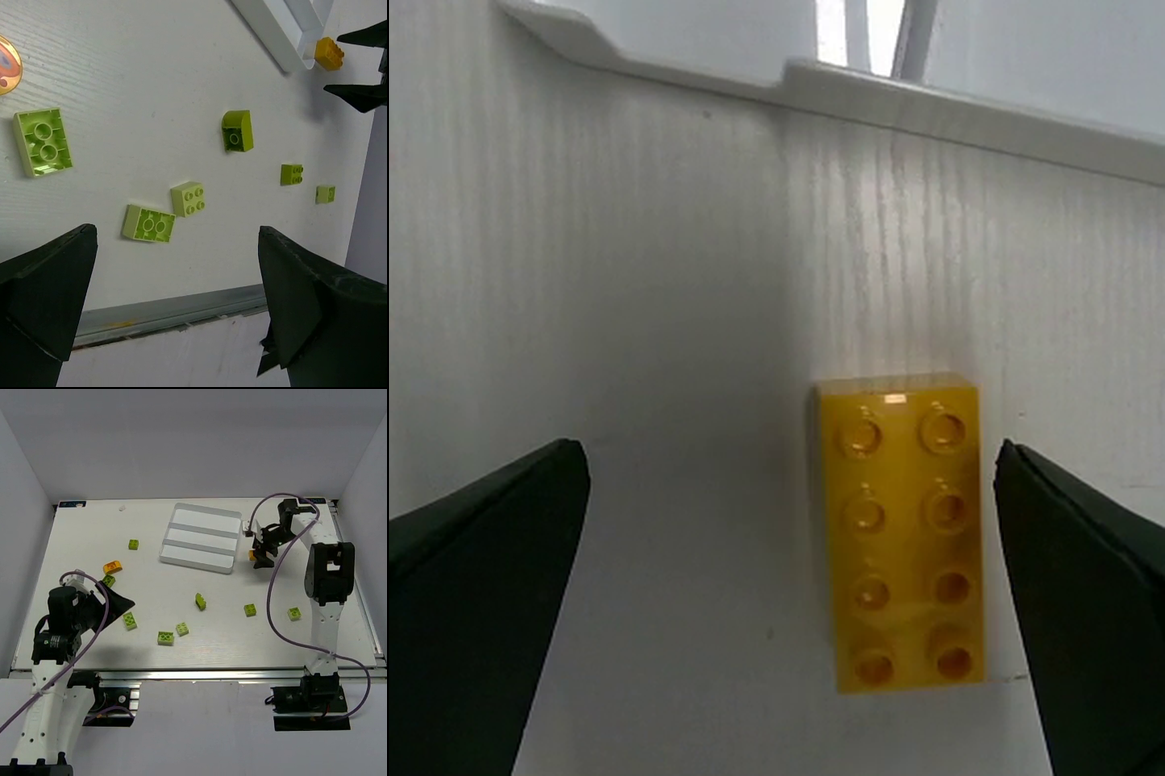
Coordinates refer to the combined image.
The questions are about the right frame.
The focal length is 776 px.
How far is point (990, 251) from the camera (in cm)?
16.7
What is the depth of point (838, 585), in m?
0.156
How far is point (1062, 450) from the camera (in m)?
0.175
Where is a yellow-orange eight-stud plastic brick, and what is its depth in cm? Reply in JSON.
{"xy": [901, 532], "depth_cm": 15.5}
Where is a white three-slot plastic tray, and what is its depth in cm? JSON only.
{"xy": [1118, 147], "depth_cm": 13.9}
